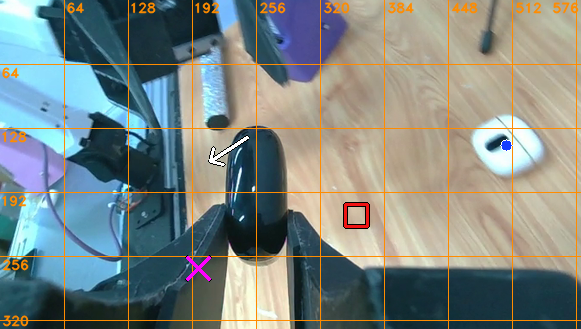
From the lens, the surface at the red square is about 16 inches away.
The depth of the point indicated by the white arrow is 23 inches.
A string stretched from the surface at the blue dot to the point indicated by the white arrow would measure 16 inches.
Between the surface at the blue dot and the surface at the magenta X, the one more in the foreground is the surface at the magenta X.
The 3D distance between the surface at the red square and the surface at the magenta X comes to 13 inches.
